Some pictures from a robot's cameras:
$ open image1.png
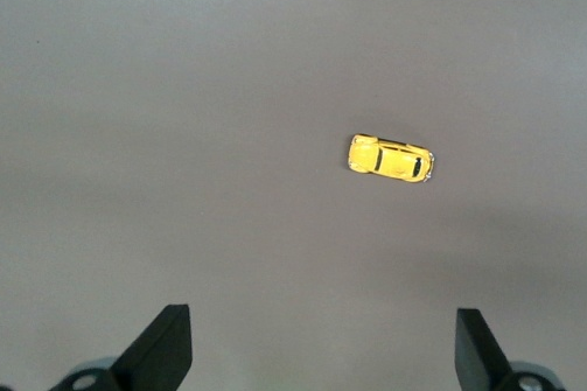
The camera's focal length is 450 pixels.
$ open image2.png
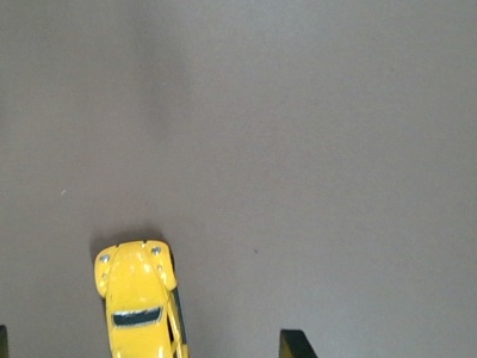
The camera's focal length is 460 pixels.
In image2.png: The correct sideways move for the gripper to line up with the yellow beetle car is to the left.
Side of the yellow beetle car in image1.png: right.
